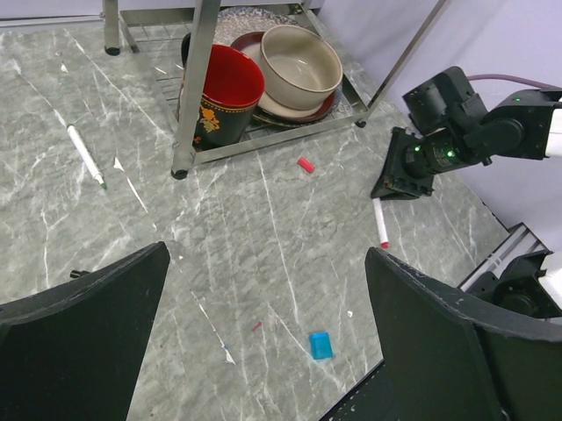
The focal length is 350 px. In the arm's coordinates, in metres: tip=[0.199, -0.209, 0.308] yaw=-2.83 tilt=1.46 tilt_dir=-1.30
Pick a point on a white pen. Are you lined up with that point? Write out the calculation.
White pen: pixel (76, 139)
Spot straight below the gripper: (184, 362)
Offset right in the picture ≈ -0.191 m
Offset up in the picture ≈ 0.266 m
Picture right, in the arm's axes = (cos(yaw), sin(yaw)) = (cos(-2.83), sin(-2.83)) = (-0.952, -0.307)
Picture up, in the arm's axes = (-sin(yaw), cos(yaw)) = (0.307, -0.952)
Move = offset right · picture right + offset up · picture up = -0.191 · (-0.952, -0.307) + 0.266 · (0.307, -0.952) = (0.263, -0.195) m
Goal = tip + move = (0.199, -0.209) + (0.263, -0.195) = (0.462, -0.404) m
Length of the move = √(0.263² + (-0.195)²) = 0.327 m
Lined up (within 0.02 m)? 0.327 ≥ 0.02, so no
